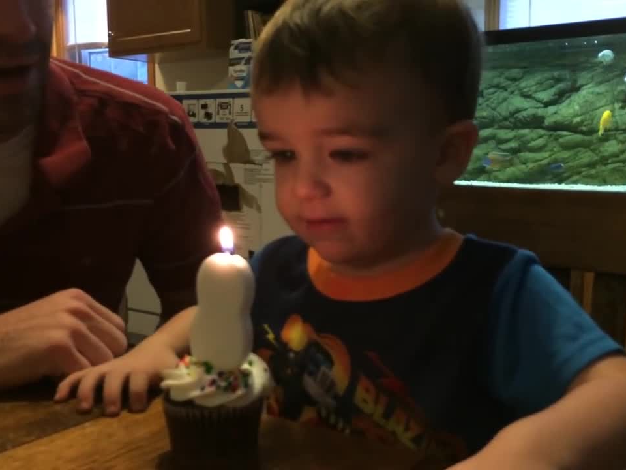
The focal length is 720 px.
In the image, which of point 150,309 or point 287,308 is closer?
point 287,308

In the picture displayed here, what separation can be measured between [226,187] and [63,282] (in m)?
2.02

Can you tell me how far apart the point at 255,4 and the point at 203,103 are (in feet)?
2.70

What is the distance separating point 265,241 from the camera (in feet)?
9.78

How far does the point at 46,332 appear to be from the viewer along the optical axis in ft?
2.62

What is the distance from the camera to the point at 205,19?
11.8ft

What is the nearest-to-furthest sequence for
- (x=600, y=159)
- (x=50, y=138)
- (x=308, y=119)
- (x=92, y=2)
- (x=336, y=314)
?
(x=308, y=119)
(x=336, y=314)
(x=50, y=138)
(x=600, y=159)
(x=92, y=2)

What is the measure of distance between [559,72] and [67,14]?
4.73 meters

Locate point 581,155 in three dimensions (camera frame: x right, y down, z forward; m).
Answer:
(1.23, -0.37, 3.26)

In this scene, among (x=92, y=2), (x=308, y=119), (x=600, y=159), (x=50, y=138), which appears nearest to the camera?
(x=308, y=119)

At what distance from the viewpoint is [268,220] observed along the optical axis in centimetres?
296

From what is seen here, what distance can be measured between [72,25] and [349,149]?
21.1 feet

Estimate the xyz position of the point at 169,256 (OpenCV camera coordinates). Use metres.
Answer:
(-0.23, 0.03, 1.16)

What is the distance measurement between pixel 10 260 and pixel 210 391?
61cm

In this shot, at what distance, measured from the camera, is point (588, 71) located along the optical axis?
3.22 meters

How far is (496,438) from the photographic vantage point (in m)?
0.50

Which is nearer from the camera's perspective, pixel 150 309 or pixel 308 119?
pixel 308 119

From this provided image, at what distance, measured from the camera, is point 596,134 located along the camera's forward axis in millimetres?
3217

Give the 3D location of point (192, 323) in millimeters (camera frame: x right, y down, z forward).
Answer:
(-93, 69, 563)

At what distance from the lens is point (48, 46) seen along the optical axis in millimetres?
976

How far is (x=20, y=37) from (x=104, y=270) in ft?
1.28

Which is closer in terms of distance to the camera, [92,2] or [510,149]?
[510,149]

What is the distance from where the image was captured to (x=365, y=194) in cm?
65
